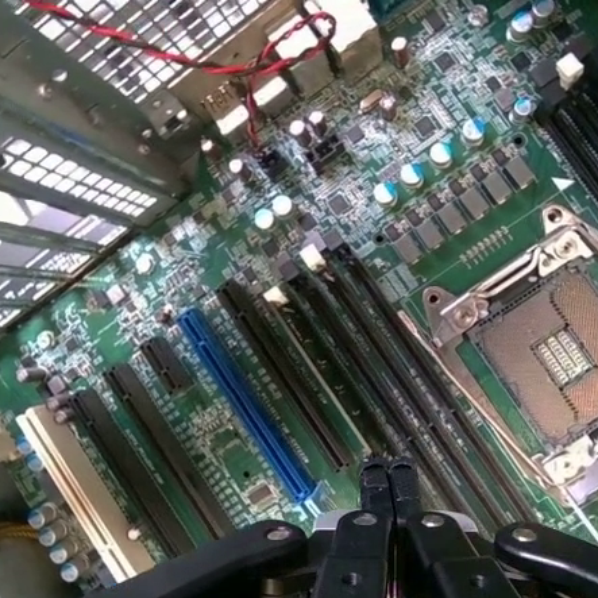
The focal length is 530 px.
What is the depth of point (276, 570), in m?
0.097
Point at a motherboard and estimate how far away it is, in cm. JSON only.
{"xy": [485, 262], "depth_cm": 21.0}
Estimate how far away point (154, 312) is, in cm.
22.9
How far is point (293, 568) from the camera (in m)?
0.100
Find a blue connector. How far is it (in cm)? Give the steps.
Pixel: (193, 324)
Edge pixels: (184, 312), (308, 497)
Size in pixels = √((308 − 184)² + (497 − 312)²) = 223 px
Actual size ≈ 9.0 cm
Depth = focal length × actual size ÷ size in pixels = 530 × 9.0 ÷ 223 = 21.4 cm
